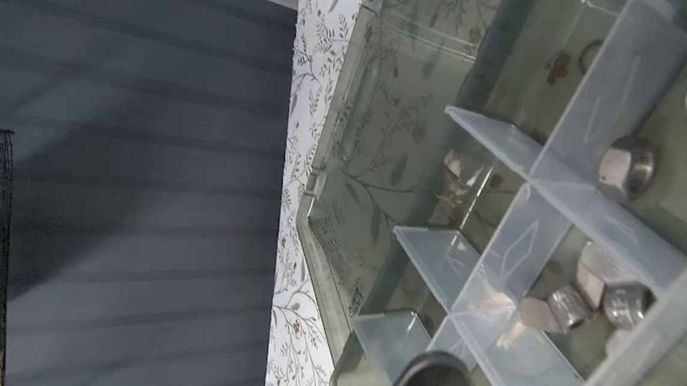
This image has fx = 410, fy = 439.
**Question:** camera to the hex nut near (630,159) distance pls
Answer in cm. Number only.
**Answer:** 16.4

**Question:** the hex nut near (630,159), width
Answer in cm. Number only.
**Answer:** 2.3

